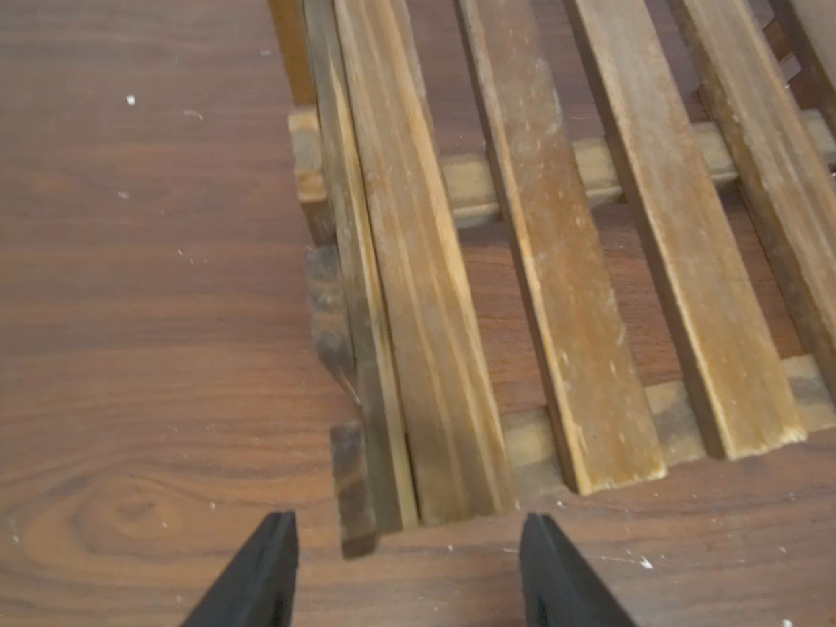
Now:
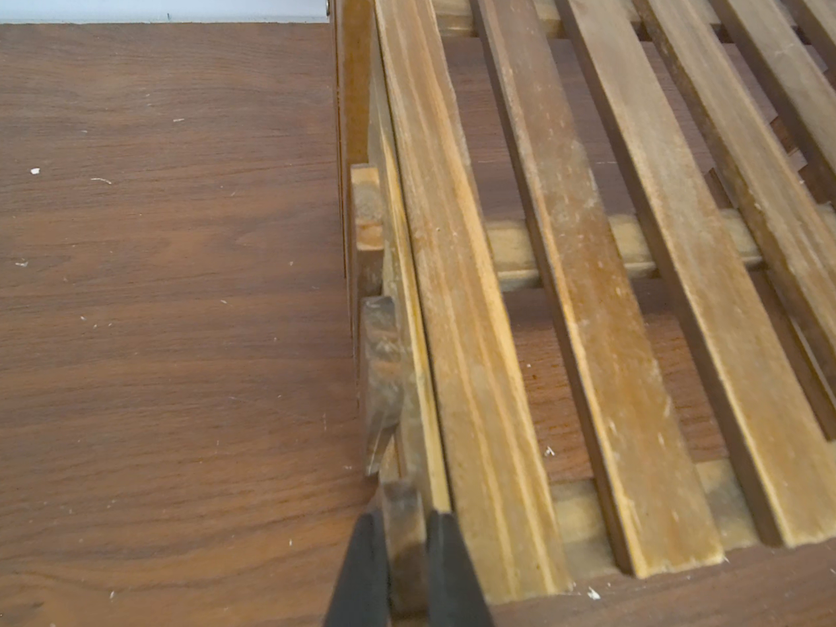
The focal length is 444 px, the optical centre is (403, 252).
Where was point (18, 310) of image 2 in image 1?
[122, 239]
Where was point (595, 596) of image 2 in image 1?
[649, 569]
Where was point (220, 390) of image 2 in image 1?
[305, 334]
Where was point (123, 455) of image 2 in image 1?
[219, 384]
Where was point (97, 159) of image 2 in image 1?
[187, 91]
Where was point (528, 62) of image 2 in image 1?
moved
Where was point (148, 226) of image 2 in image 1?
[237, 165]
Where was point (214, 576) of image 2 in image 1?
[299, 502]
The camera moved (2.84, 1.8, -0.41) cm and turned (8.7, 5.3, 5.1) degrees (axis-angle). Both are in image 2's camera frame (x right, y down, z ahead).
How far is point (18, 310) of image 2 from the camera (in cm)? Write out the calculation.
In image 1: (122, 239)
Lens distortion: small
Corrected for the turn = (122, 239) rotated by (-8.7, -5.3, -5.1) degrees = (60, 337)
Parallax in x = 60 - 18 = 42 px
Pixels from centre = 60 - 403 = -343 px
Depth = (focal length * move right - pixels from centre * move ahead) / parallax = (444 * 2.84 - (-343) * (-0.41)) / 42 = (1260.96 - 140.63) / 42 = 1120.33 / 42 = 26.7 cm
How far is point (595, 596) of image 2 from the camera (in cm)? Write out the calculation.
In image 1: (649, 569)
Lens distortion: small, but non-square pixels can throw off triangulation
Depth by eye: about 23.5 cm
